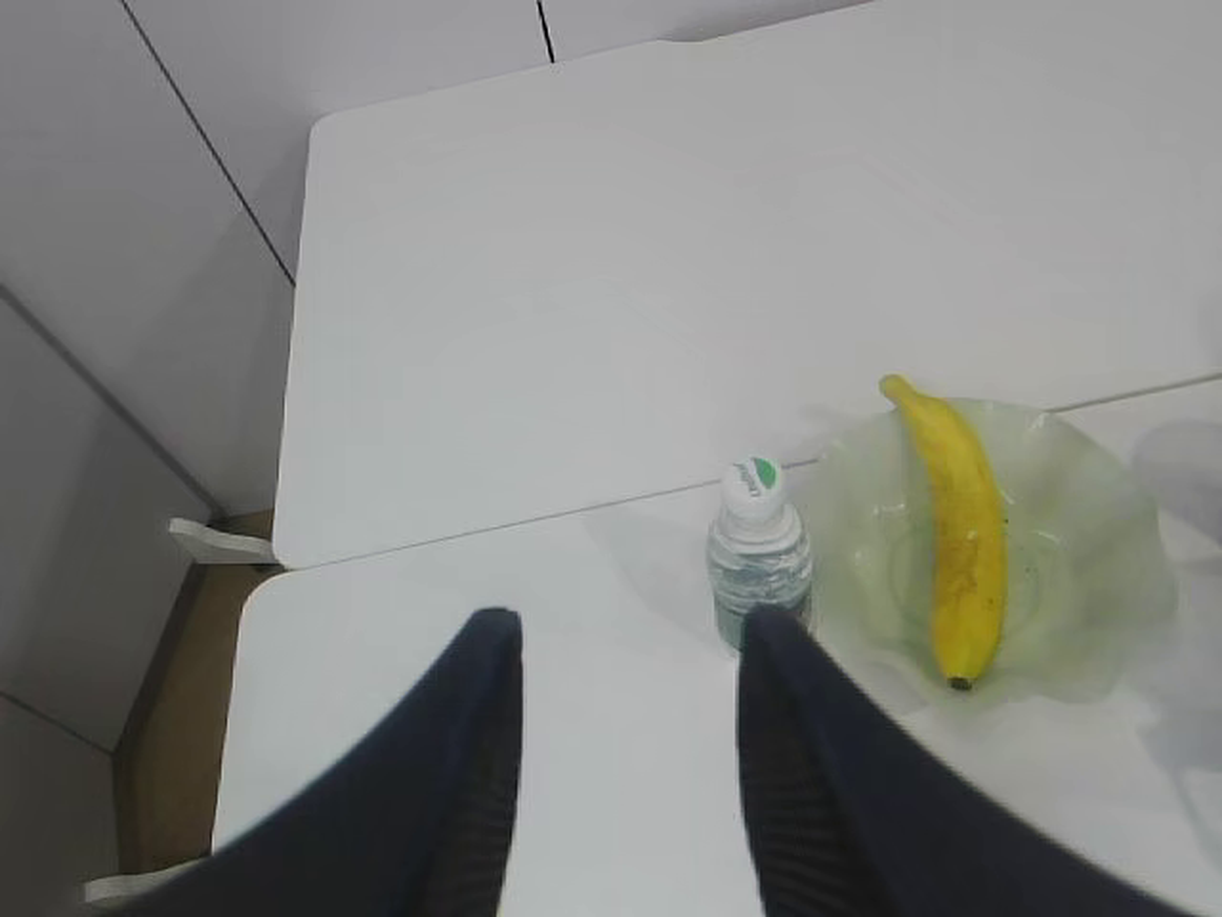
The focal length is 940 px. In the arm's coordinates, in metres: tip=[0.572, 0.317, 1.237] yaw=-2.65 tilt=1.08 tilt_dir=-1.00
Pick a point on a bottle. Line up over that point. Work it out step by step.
Bottle: at (758, 556)
Spot straight below the gripper: below the picture
Error right in the picture ~ 0.029 m
Error up in the picture ~ 0.223 m
Picture right, in the arm's axes = (cos(yaw), sin(yaw)) = (cos(-2.65), sin(-2.65)) = (-0.882, -0.472)
Picture up, in the arm's axes = (-sin(yaw), cos(yaw)) = (0.472, -0.882)
Move = error right * picture right + error up * picture up = 0.029 * (-0.882, -0.472) + 0.223 * (0.472, -0.882) = (0.080, -0.210) m
Target = tip + move = (0.572, 0.317) + (0.080, -0.210) = (0.652, 0.107) m
Distance to move = sqrt(0.080**2 + (-0.210)**2) = 0.225 m
Lined up to begin with (within 0.02 m)? 0.225 >= 0.02, so no
